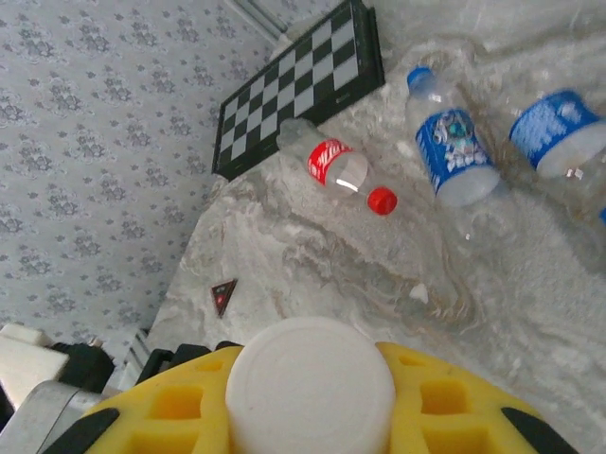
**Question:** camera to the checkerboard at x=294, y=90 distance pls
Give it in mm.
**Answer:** 598

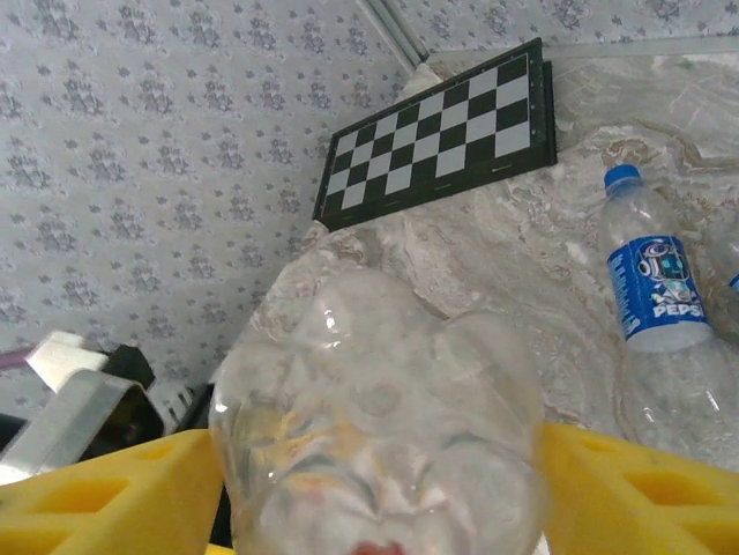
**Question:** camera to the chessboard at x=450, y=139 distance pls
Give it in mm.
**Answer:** 587

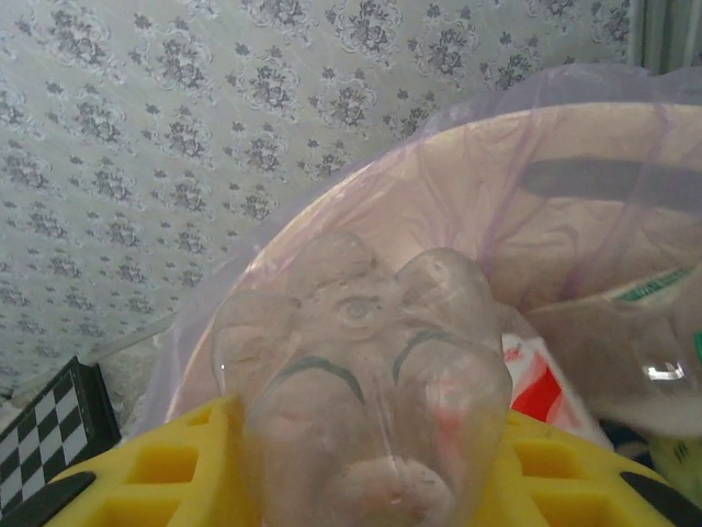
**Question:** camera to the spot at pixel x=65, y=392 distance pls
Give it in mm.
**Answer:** 666

